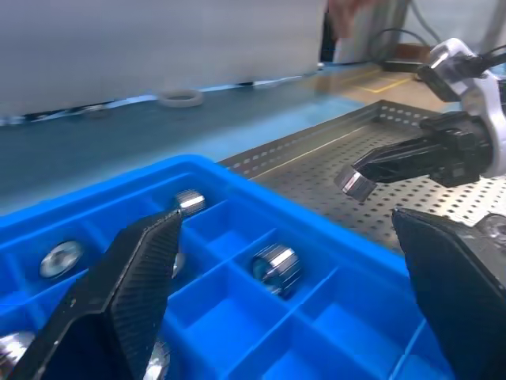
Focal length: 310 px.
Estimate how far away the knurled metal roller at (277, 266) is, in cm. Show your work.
True size ≈ 3.4 cm
Opposite edges: (260, 251), (296, 283)
Apparent size = √((296 − 260)² + (283 − 251)²) = 48 px
Distance = focal length × true size / apparent size = 310 × 3.4 / 48 = 22.0 cm
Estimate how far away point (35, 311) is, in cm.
17.9
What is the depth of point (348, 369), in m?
0.158
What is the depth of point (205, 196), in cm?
29.0
